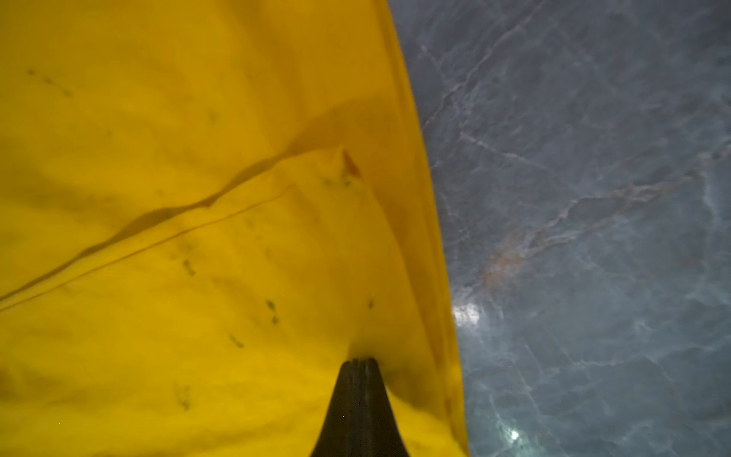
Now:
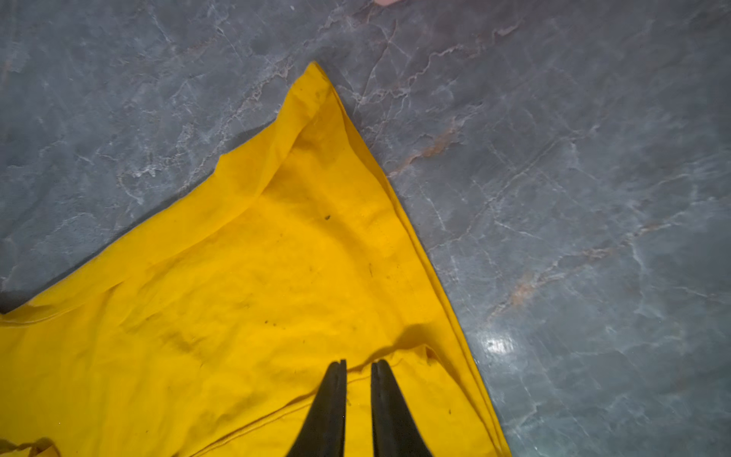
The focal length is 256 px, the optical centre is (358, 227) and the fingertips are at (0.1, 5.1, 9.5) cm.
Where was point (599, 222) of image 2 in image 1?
[652, 133]
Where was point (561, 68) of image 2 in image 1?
out of view
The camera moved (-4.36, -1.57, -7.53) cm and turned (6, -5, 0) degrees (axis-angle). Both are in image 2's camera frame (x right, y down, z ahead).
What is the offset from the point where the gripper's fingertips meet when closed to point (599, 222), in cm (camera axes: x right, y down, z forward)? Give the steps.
Match in image 1: (652, 133)
Lens distortion: small
Without the rotation = (652, 133) rotated by (-6, 5, 0) degrees = (698, 154)
Disparity in x = 698 - 599 = 99 px
Pixels from centre = 698 - 358 = 340 px
Depth = (focal length · move right - pixels from centre · move ahead) / disparity = (256 · (-4.36) - 340 · (-7.53)) / 99 = (-1116.16 - (-2560.2)) / 99 = 1444.04 / 99 = 14.6 cm
Right of the camera = (x - centre x) · depth / focal length = (599 - 358) · 14.6 / 256 = 13.7 cm
Down from the camera = (y - centre y) · depth / focal length = (222 - 227) · 14.6 / 256 = -0.3 cm
Offset = (right, down, depth) - fingertips = (13.7, -0.3, 14.6) - (0.1, 5.1, 9.5) = (13.6, -5.4, 5.1) cm
Would closing now pinch that exact spot? no
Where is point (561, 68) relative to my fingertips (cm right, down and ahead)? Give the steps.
Match in image 1: out of view, so can't triangulate
Depth by eye ≈ 13.8 cm
Right of the camera ≈ 11.0 cm
Down from the camera ≈ -8.0 cm
Offset = (right, down, depth) - fingertips = (11.0, -8.0, 13.8) - (0.1, 5.1, 9.5) = (10.9, -13.1, 4.3) cm
Would closing now pinch that exact spot? no
